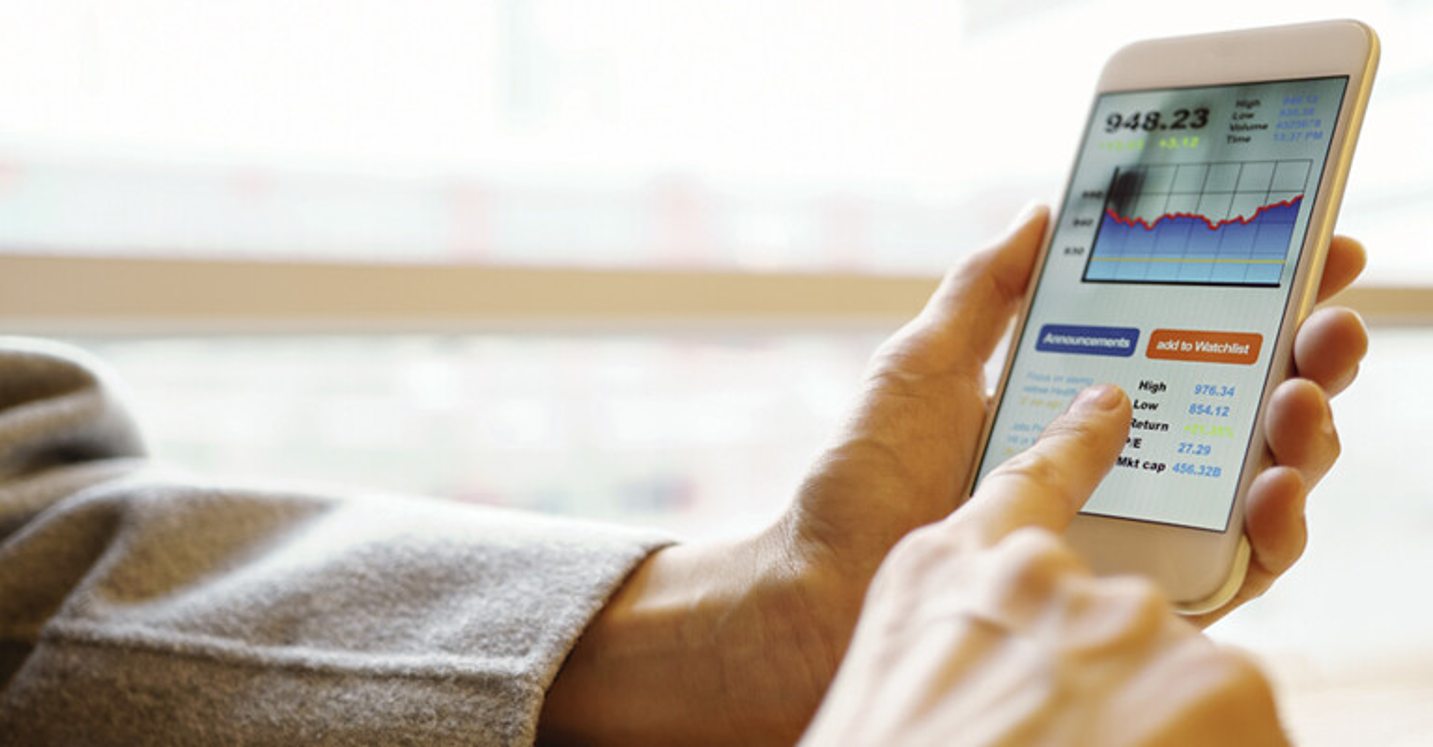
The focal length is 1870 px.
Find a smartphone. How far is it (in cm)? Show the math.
Position in the image: (1189, 284)
Endpoints: (1110, 570), (1250, 32)
Size in pixels = √((1250 - 1110)² + (570 - 32)²) = 556 px
Real size ≈ 13.5 cm
Distance = focal length × real size / size in pixels = 1870 × 13.5 / 556 = 45.4 cm
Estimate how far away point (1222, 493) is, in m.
0.430
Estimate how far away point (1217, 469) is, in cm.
43.3
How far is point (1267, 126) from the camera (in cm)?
45.6
